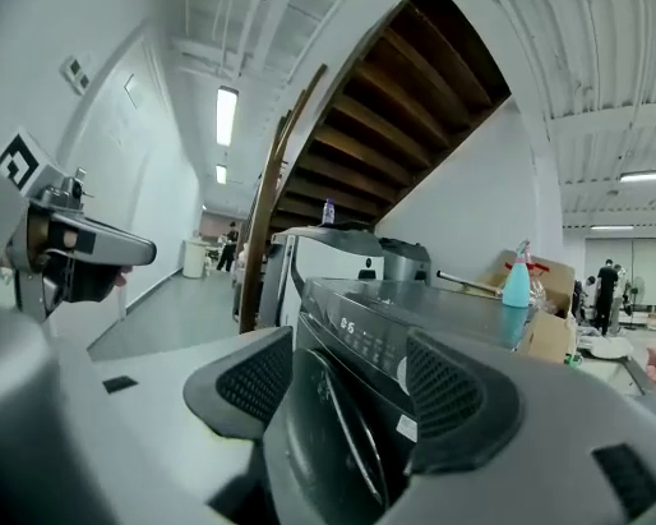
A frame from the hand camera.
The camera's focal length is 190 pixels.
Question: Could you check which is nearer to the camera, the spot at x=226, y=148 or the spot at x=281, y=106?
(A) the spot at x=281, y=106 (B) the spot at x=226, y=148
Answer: (A)

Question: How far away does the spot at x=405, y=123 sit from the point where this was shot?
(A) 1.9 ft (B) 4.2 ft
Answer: (B)

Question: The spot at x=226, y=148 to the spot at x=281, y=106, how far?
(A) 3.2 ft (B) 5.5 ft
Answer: (B)

